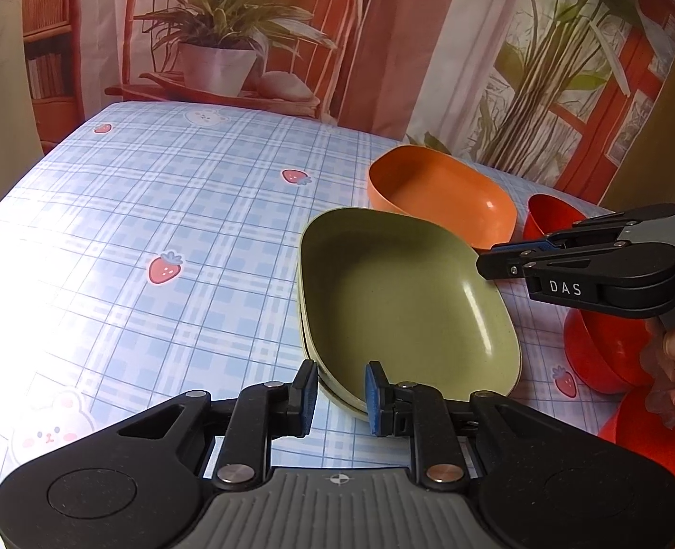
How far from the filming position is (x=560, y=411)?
0.209 metres

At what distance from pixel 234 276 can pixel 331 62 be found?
38.8cm

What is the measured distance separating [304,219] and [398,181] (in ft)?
0.382

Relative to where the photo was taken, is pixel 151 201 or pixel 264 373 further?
pixel 151 201

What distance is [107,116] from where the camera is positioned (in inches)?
14.41

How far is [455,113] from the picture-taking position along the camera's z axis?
488 mm

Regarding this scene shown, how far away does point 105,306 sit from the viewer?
0.200 meters

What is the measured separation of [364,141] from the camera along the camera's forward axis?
41.5 cm

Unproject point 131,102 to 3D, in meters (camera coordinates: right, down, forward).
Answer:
(-0.300, -0.252, 0.411)

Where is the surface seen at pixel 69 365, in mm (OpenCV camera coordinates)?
(-164, 54, 167)

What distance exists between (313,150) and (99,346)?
11.31 inches

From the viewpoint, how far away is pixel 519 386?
0.221m

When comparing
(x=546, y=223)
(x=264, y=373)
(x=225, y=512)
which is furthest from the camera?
(x=546, y=223)

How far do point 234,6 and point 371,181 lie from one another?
37.4 centimetres

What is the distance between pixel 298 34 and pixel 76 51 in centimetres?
44.8

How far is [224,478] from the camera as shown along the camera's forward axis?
0.182 ft

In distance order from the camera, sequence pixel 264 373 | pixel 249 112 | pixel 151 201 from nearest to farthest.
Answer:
pixel 264 373 → pixel 151 201 → pixel 249 112

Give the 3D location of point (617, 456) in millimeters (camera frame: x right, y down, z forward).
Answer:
(59, 38, 50)

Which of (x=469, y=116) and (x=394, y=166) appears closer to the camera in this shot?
(x=394, y=166)

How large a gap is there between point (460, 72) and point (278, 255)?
1.312 feet

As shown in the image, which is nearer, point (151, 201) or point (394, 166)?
point (151, 201)

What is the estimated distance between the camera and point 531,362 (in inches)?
9.28

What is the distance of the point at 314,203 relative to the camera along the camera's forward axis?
12.13 inches
